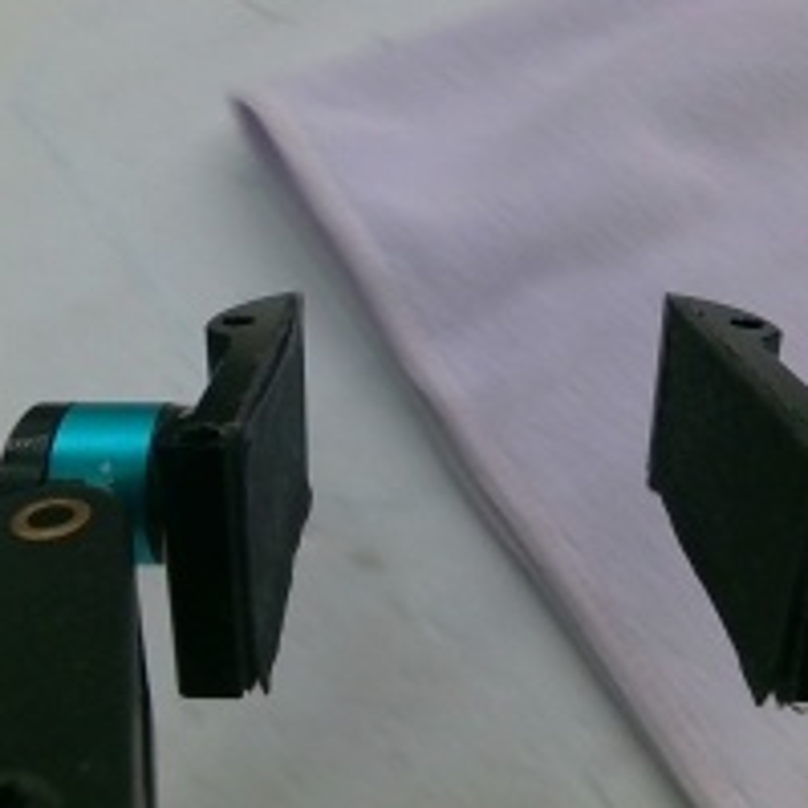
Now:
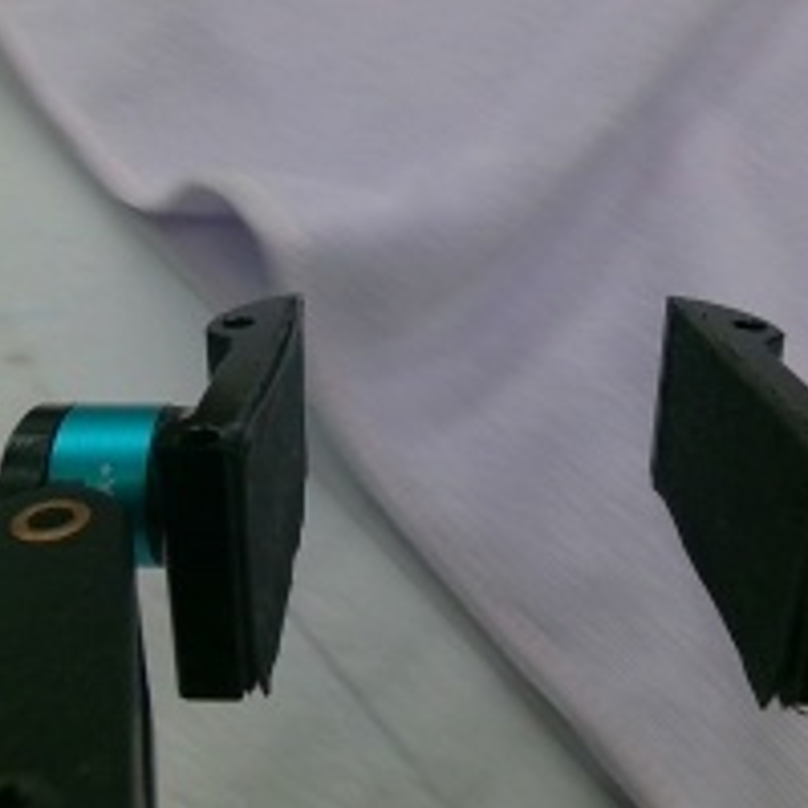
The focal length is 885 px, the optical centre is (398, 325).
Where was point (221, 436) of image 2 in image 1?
on the gripper
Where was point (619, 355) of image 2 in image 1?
out of view
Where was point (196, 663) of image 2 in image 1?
on the gripper
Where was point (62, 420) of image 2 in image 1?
on the gripper
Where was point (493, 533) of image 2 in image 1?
out of view
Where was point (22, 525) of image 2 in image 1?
on the gripper
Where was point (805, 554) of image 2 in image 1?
on the gripper
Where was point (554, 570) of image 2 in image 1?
out of view
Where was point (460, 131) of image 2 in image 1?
out of view
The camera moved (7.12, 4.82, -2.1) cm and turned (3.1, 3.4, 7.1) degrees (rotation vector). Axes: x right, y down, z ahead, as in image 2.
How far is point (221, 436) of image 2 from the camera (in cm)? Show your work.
In image 1: it moves with the camera, so can't triangulate
Estimated depth ~ 7.4 cm
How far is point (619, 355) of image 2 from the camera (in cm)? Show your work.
In image 1: out of view, so can't triangulate
Estimated depth ~ 18.4 cm
